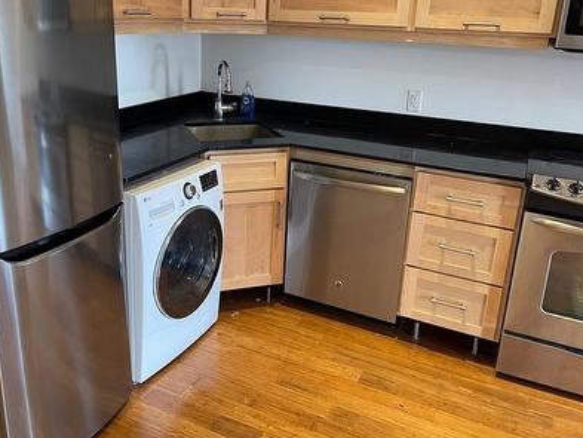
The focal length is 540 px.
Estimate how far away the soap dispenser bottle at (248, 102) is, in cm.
308.2
